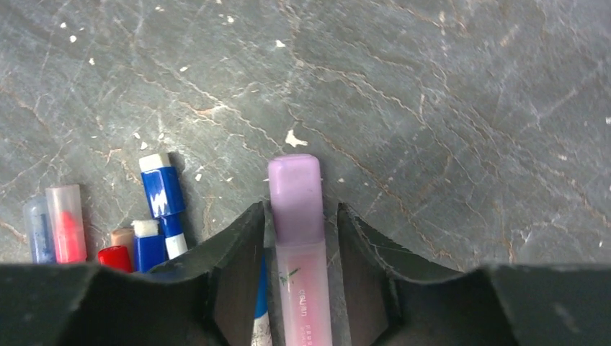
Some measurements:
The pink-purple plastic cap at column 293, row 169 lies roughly 2.2 cm from the fingertips.
